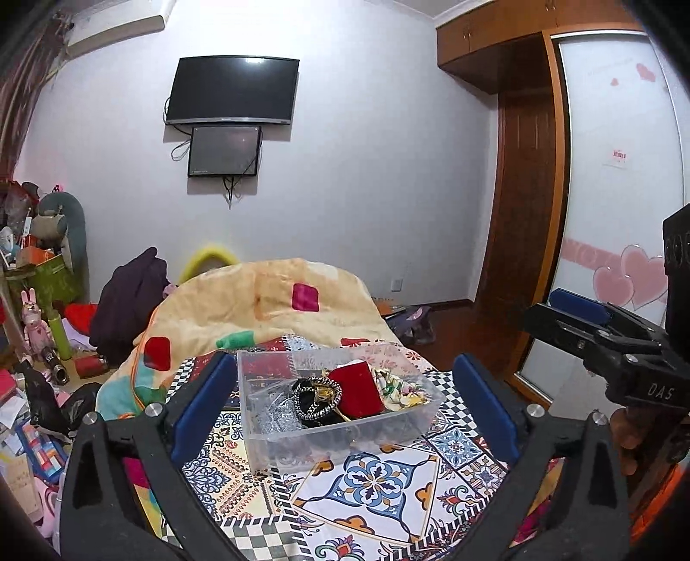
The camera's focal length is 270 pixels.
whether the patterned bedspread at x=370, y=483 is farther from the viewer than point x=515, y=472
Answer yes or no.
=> Yes.
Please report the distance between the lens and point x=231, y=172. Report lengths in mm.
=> 1239 mm.
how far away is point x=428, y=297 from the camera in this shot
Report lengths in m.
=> 2.134 m.
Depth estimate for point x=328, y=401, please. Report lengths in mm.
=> 285 mm.
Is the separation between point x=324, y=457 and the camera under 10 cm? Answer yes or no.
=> No.
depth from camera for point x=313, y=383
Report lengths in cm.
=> 30.1 cm.
